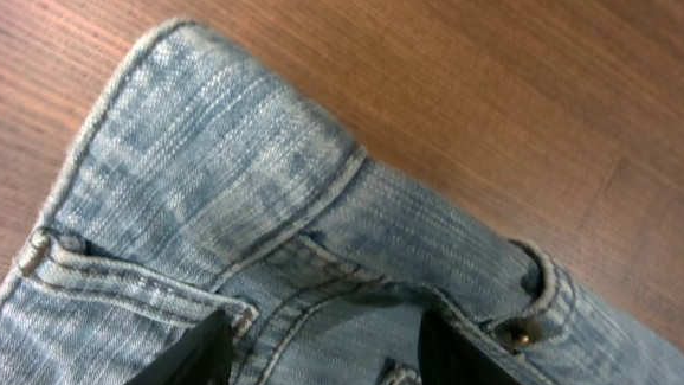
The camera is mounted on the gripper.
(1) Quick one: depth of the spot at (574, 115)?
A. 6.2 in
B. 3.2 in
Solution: A
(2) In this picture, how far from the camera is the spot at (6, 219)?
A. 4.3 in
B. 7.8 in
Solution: A
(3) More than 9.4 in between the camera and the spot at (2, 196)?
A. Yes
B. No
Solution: B
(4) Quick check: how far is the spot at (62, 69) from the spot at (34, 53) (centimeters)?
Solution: 0.8 cm
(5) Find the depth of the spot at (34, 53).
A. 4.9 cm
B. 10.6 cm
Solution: B
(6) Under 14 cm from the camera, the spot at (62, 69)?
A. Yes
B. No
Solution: A
